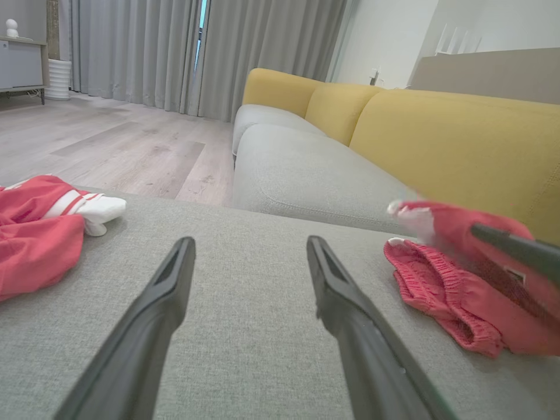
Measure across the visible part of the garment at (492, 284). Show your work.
True size ≈ 12.0 cm
Endpoints: (478, 351), (507, 218)
Apparent size = √((507 − 478)² + (351 − 218)²) = 136 px
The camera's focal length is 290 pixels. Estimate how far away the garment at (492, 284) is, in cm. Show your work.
Distance from the camera = focal length × true size ÷ apparent size = 290 × 12.0 ÷ 136 = 25.6 cm
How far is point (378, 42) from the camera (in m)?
2.163
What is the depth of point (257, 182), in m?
0.723
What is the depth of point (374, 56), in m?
2.201
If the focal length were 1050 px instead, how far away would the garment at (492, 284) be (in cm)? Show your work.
Distance from the camera = focal length × true size ÷ apparent size = 1050 × 12.0 ÷ 136 = 92.6 cm
